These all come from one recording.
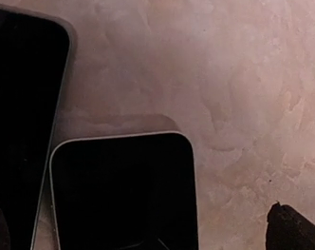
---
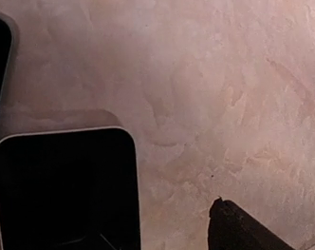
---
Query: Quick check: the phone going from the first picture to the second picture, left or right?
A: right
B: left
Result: B
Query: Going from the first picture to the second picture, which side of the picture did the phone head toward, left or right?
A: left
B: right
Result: A
